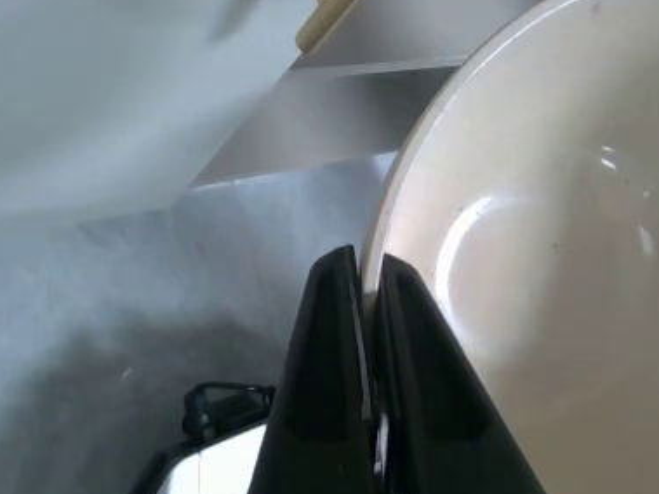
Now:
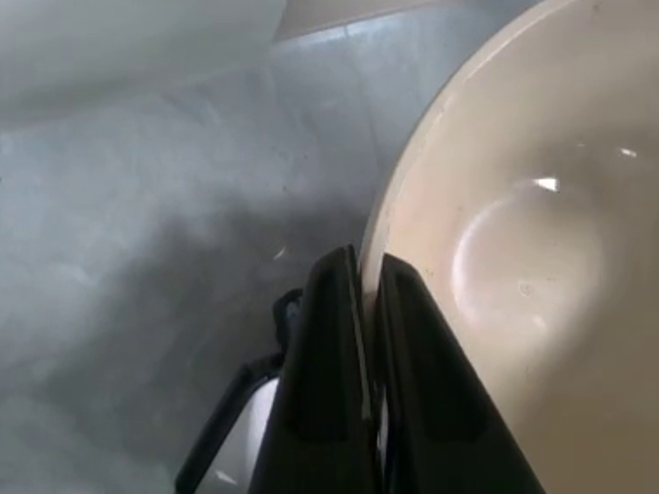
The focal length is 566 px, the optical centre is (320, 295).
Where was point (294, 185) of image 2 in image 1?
[188, 303]
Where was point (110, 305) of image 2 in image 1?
[10, 413]
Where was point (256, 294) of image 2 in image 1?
[152, 400]
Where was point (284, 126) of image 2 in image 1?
[181, 254]
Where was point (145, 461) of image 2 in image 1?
out of view
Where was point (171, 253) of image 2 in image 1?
[74, 362]
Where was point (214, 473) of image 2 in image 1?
out of view
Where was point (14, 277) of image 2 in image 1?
out of view
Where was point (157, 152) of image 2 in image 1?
[67, 272]
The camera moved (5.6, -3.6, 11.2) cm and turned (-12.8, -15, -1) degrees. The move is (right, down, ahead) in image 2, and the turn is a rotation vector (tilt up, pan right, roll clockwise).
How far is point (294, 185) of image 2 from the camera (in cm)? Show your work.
Match in image 1: (188, 303)
Lens distortion: small
Corrected for the turn = (188, 303) rotated by (12.8, 15, 1) degrees = (339, 175)
Shift in x = 339 − 294 = 45 px
Pixels from centre = 339 − 320 = 19 px
Depth = (focal length × move right − pixels from centre × move ahead) ÷ shift = (566 × 5.6 − 19 × 11.2) ÷ 45 = (3169.6 − 212.8) ÷ 45 = 2956.8 ÷ 45 = 65.7 cm
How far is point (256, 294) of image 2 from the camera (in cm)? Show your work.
Match in image 1: (152, 400)
Lens distortion: small
Corrected for the turn = (152, 400) rotated by (12.8, 15, 1) degrees = (306, 269)
Shift in x = 306 − 256 = 50 px
Pixels from centre = 306 − 320 = -14 px
Depth = (focal length × move right − pixels from centre × move ahead) ÷ shift = (566 × 5.6 − (-14) × 11.2) ÷ 50 = (3169.6 − (-156.8)) ÷ 50 = 3326.4 ÷ 50 = 66.5 cm
